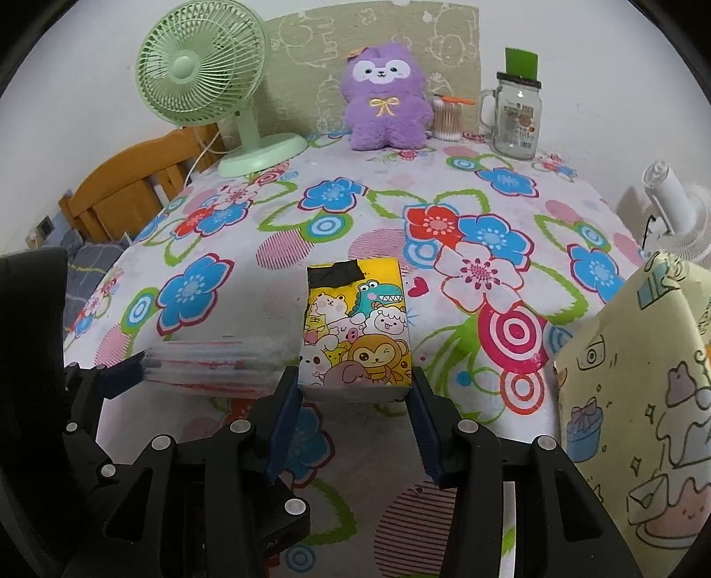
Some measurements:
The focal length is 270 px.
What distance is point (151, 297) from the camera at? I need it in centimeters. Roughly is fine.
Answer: I'd estimate 22 cm.
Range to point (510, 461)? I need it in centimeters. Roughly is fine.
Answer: It's roughly 6 cm from the lens.
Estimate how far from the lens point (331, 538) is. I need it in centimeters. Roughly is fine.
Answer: Looks like 9 cm.
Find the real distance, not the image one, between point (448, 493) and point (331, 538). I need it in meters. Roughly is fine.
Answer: About 0.06 m apart.
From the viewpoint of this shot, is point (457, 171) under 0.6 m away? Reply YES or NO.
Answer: YES
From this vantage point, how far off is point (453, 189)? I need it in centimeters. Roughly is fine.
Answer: Approximately 27 cm.
